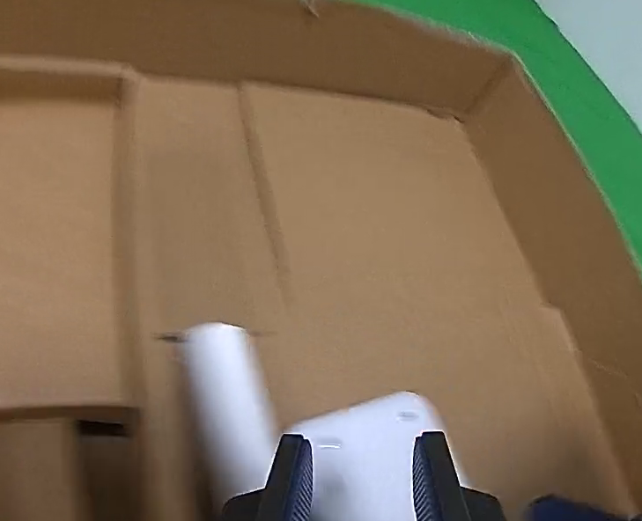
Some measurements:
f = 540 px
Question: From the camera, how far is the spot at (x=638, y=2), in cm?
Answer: Around 60.2 centimeters

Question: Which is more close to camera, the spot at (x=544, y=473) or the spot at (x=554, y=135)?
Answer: The spot at (x=544, y=473)

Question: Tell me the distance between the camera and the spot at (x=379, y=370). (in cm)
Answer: Around 24.6 centimeters

